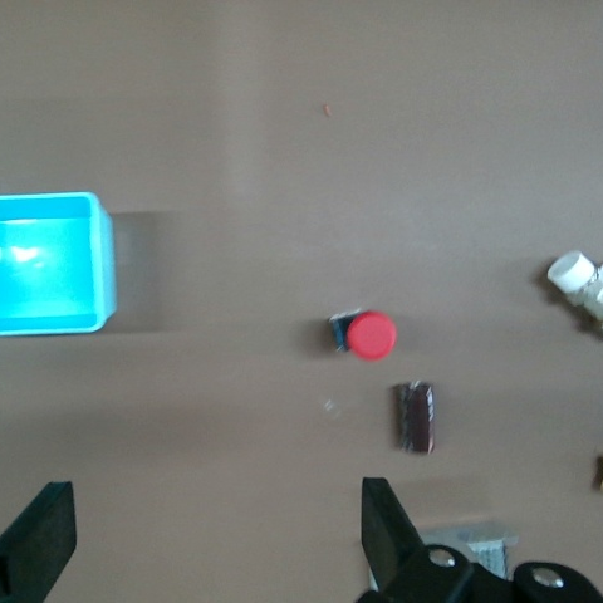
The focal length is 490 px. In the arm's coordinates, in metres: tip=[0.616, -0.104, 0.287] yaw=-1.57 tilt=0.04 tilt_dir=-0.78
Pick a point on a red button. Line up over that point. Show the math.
Red button: pixel (369, 334)
Going straight down, the gripper lands at: (232, 355)
Offset right in the image ≈ 0.110 m
Offset up in the image ≈ 0.025 m
Image right, in the arm's axes = (cos(yaw), sin(yaw)) = (cos(-1.57), sin(-1.57)) = (0.001, -1.000)
Image up, in the arm's axes = (-sin(yaw), cos(yaw)) = (1.000, 0.001)
Move = offset right × image right + offset up × image up = 0.110 × (0.001, -1.000) + 0.025 × (1.000, 0.001) = (0.025, -0.110) m
Goal = tip + move = (0.616, -0.104) + (0.025, -0.110) = (0.641, -0.214) m
Length of the move = √(0.025² + (-0.110)²) = 0.113 m
Lined up before the move (within 0.02 m)? 0.113 ≥ 0.02, so no
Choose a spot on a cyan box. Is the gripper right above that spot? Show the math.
Cyan box: pixel (4, 265)
Going straight down, the gripper lands at: (232, 355)
Offset right in the image ≈ -0.205 m
Offset up in the image ≈ 0.088 m
Image right, in the arm's axes = (cos(yaw), sin(yaw)) = (cos(-1.57), sin(-1.57)) = (0.001, -1.000)
Image up, in the arm's axes = (-sin(yaw), cos(yaw)) = (1.000, 0.001)
Move = offset right × image right + offset up × image up = -0.205 × (0.001, -1.000) + 0.088 × (1.000, 0.001) = (0.088, 0.205) m
Goal = tip + move = (0.616, -0.104) + (0.088, 0.205) = (0.704, 0.101) m
Length of the move = √(0.088² + 0.205²) = 0.223 m
Lined up (within 0.02 m)? 0.223 ≥ 0.02, so no
